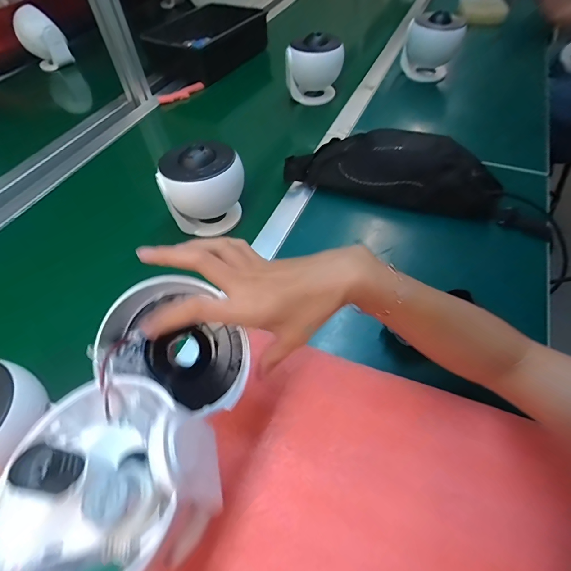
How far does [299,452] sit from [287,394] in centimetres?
5.6

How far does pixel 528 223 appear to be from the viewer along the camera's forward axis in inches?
19.01

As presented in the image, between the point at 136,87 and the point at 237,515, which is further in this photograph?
the point at 136,87

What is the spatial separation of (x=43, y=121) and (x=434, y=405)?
1282 mm

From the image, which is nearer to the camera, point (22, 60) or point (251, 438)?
point (251, 438)

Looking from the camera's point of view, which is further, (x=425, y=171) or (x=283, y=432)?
(x=425, y=171)

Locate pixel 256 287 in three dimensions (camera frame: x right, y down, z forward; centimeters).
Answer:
(-2.1, 0.2, 24.5)

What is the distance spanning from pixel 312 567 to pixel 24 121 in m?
1.28

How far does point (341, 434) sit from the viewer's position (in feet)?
1.10

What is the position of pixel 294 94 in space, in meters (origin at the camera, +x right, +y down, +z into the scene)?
(0.021, -0.433, 0.772)

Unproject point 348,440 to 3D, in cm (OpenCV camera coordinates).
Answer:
(6.1, 15.0, 33.1)

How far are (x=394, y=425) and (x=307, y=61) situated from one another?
700mm

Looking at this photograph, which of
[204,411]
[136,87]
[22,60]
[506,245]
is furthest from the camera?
[22,60]

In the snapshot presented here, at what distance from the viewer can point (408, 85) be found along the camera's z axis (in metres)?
0.89

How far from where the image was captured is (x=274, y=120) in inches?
34.21

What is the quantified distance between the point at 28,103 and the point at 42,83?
0.07 meters

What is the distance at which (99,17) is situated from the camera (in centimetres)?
68.5

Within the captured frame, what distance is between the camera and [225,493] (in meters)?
0.30

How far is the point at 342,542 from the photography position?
282 mm

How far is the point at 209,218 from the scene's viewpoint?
520 millimetres

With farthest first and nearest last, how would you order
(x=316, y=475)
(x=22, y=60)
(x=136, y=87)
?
(x=22, y=60) > (x=136, y=87) > (x=316, y=475)

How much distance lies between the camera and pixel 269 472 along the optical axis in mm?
313

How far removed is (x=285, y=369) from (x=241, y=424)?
0.07m
